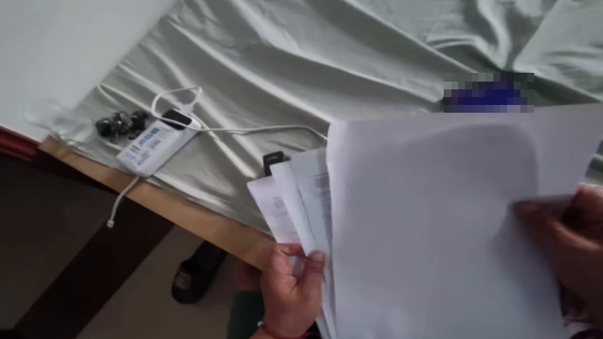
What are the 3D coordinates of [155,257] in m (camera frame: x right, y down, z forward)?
(-0.531, 0.413, 1.027)

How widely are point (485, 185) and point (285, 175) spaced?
18.4cm

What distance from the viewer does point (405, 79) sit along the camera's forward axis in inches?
18.87

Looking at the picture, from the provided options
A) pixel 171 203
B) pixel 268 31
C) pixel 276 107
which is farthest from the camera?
pixel 268 31

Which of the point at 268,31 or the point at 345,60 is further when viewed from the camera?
the point at 268,31

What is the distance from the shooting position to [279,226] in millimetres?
335

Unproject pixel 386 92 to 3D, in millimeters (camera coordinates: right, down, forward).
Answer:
(118, -136, 475)

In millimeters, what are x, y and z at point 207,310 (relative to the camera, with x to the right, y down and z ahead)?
(-291, 559, 826)

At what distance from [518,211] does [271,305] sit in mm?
267

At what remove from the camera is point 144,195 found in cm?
49.4

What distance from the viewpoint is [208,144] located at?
0.505m

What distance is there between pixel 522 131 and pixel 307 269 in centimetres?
24.2

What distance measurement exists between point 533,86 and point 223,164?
0.414m

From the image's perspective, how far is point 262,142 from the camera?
48.0cm

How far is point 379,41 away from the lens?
52.5 centimetres

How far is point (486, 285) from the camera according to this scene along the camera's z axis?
0.273 metres

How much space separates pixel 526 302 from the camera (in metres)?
0.263

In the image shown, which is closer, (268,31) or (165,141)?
(165,141)

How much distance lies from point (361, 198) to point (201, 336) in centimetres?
87.6

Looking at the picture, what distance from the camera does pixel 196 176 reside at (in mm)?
481

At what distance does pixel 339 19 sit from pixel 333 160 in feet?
1.337

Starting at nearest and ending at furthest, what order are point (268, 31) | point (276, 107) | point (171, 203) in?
point (171, 203), point (276, 107), point (268, 31)
